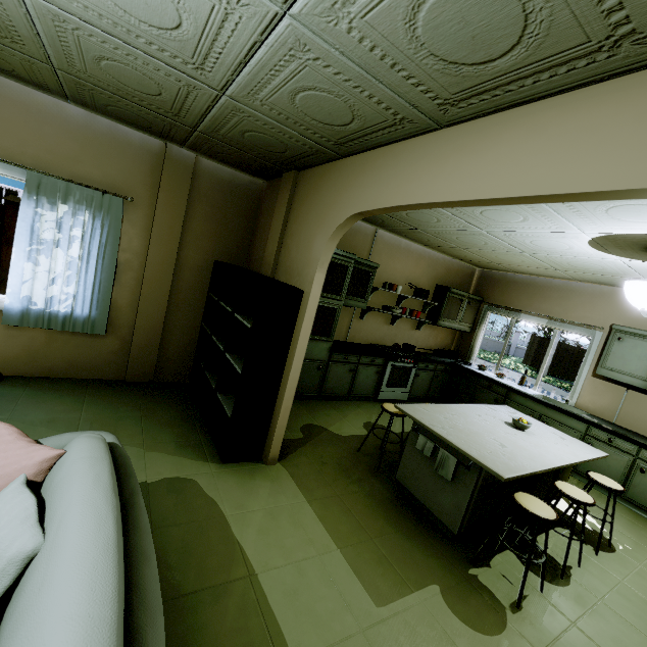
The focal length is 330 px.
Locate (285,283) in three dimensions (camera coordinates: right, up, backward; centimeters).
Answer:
(-35, 37, -300)

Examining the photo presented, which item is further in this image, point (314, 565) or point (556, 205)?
point (556, 205)

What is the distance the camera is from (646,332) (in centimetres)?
435

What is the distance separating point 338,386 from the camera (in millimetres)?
5087

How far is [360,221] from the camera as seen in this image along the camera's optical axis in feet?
16.9

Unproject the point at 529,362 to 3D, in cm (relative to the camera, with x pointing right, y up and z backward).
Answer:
(1584, -304, -2517)

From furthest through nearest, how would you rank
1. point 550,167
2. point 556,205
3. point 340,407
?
point 340,407 → point 556,205 → point 550,167

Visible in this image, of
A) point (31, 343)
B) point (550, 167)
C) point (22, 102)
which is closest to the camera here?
point (550, 167)

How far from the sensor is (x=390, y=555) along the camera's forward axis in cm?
239

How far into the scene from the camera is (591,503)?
2634 mm

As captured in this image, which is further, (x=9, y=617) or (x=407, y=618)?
(x=407, y=618)

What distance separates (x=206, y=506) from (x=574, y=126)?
119 inches

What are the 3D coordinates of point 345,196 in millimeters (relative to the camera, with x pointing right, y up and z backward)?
(173, 1005, -2590)

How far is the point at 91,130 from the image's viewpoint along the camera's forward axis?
3272mm

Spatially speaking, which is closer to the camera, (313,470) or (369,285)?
(313,470)

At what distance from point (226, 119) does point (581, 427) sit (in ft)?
19.0

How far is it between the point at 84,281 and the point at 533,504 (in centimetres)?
461

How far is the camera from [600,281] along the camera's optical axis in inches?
190

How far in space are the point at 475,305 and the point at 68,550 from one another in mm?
7162

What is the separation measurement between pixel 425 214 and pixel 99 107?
3.39 meters

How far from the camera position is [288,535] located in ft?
7.66

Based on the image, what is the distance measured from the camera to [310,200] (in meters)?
3.07

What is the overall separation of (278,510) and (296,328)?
1.48 meters
